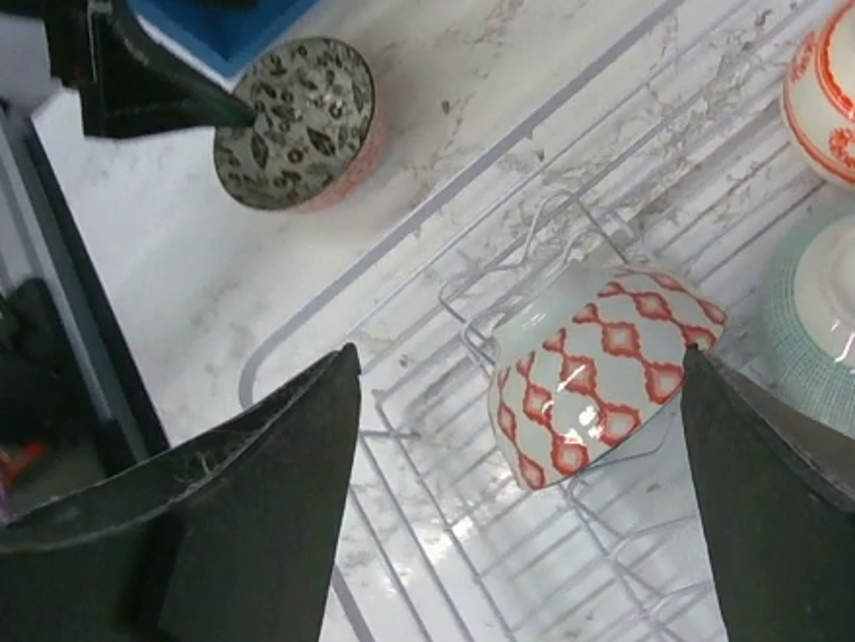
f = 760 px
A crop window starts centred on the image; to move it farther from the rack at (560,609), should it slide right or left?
left

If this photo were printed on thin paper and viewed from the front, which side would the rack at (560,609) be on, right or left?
right

